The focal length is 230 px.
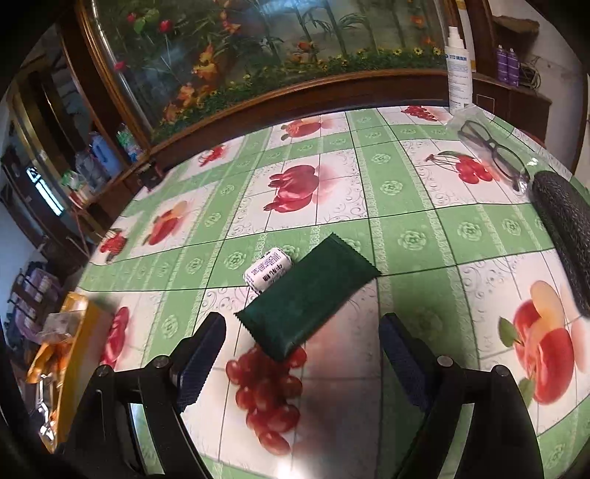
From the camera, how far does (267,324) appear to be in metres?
0.143

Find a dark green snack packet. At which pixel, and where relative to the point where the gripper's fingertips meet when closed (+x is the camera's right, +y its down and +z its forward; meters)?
(308,297), offset (0.004, -0.009, 0.015)

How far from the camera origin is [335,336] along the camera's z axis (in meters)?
0.132

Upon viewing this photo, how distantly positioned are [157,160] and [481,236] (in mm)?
1508

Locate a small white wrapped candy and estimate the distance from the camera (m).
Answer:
[267, 271], 0.153 m

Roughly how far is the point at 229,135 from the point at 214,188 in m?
0.912

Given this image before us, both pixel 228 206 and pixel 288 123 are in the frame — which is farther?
pixel 288 123

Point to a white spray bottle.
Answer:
[459, 63]

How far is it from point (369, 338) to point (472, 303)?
0.073 metres

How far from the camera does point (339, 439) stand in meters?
0.092

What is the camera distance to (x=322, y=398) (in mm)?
110

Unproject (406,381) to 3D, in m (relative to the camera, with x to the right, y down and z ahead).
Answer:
(0.042, 0.051, 0.073)

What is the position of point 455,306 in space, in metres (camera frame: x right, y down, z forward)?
(0.098, 0.034, 0.118)

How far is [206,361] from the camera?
86mm

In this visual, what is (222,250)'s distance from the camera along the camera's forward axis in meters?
0.214

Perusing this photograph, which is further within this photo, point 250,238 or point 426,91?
point 426,91

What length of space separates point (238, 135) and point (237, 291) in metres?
1.088

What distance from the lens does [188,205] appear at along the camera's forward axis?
30.7 centimetres

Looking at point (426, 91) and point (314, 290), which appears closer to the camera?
point (314, 290)

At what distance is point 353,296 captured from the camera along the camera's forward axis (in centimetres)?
14.6
